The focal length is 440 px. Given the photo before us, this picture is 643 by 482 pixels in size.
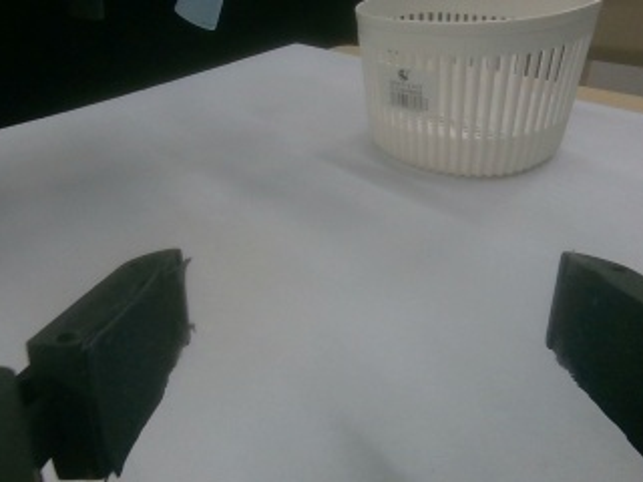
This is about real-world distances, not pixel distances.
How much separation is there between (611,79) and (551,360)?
167.0 cm

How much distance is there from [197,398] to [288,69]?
1.459ft

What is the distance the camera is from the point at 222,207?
304 millimetres

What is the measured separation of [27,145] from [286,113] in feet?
0.826

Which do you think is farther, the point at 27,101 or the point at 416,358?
the point at 27,101

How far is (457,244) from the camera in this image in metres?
0.250

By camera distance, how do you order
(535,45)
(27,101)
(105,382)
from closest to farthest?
(105,382), (535,45), (27,101)

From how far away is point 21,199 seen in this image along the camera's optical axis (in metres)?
0.338

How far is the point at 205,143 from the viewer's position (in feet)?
1.275

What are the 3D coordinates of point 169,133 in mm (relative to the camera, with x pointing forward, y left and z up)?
(414, 143, 102)

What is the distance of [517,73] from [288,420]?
229 millimetres

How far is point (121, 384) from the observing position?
0.220 ft

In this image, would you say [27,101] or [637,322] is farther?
[27,101]

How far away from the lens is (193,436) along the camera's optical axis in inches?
6.82

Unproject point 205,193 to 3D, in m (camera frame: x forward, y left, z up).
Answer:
(0.321, 0.084, 0.035)

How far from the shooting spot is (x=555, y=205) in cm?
26.8

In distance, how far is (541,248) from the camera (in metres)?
0.240
